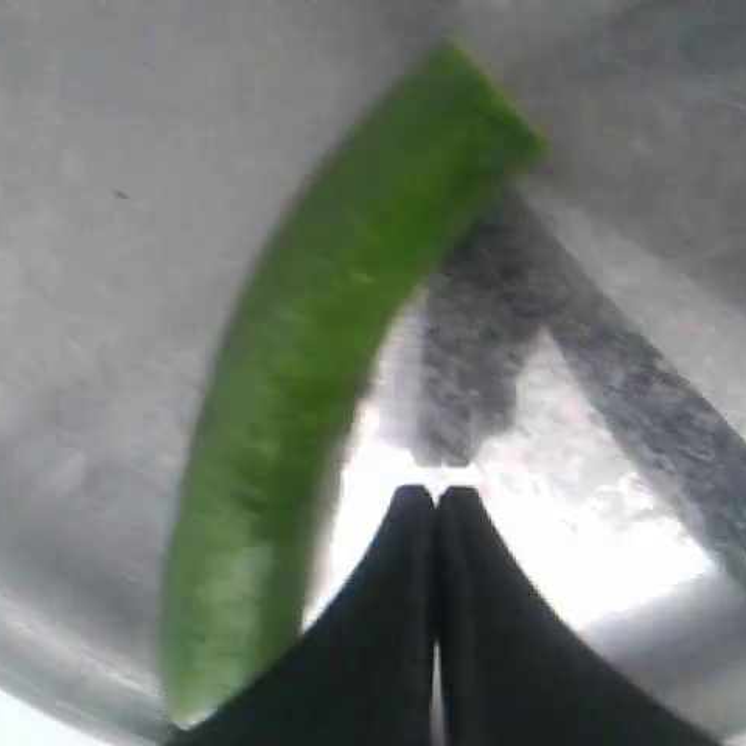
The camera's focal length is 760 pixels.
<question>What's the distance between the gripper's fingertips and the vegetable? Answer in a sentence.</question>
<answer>The distance from the fingertips to the vegetable is 6.0 cm.</answer>
